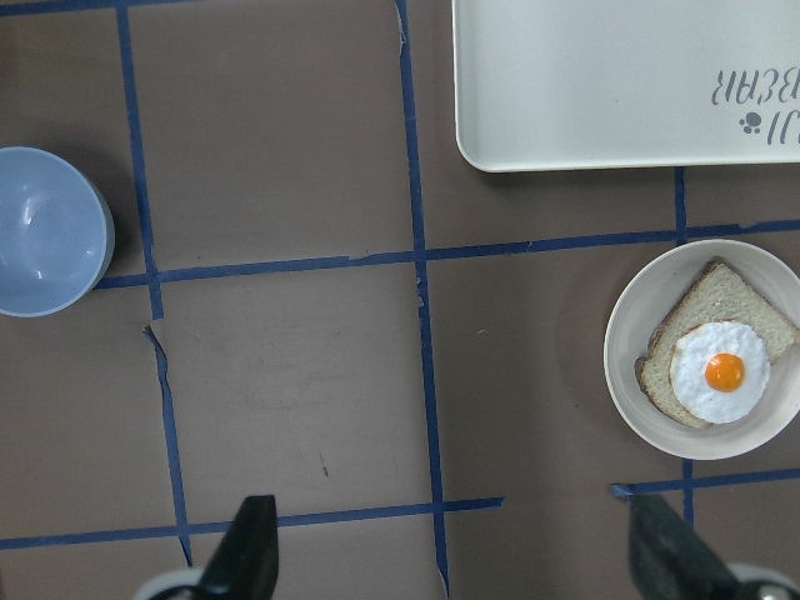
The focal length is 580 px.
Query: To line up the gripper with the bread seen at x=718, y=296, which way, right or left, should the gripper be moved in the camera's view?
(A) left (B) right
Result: (B)
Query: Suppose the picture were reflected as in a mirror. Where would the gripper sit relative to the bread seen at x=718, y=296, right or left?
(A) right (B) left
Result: (A)
